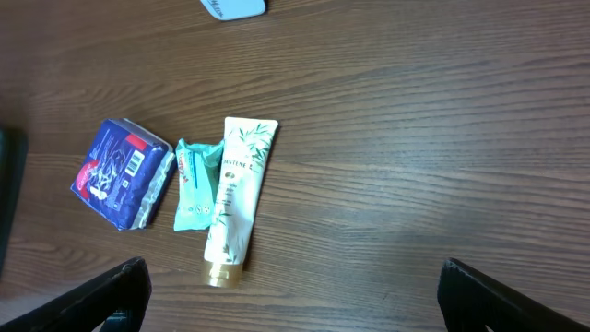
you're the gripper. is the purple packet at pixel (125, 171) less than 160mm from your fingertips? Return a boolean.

false

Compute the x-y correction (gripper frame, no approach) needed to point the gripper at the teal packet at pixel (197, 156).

left: 127mm, down: 84mm

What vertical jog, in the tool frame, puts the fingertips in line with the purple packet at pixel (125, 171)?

down: 107mm

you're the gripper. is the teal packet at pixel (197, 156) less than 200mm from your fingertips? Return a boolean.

false

